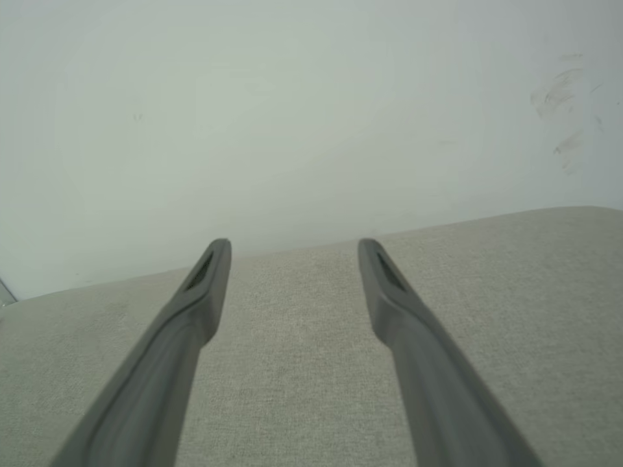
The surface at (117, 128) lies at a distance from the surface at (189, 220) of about 23.1 cm.
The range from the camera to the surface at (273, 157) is 60.4 cm.
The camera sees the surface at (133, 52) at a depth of 53.7 cm.
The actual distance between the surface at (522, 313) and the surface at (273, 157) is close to 46.6 cm.
